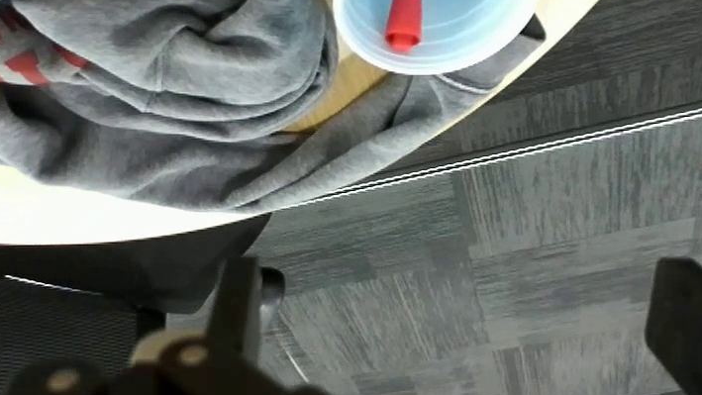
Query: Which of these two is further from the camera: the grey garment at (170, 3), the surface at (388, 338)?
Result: surface at (388, 338)
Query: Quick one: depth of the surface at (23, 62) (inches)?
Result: 15.4
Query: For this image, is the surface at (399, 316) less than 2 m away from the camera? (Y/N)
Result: N.
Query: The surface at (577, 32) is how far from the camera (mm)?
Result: 1458
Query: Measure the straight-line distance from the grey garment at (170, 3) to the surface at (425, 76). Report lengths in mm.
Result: 187
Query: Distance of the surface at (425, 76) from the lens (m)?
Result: 0.486
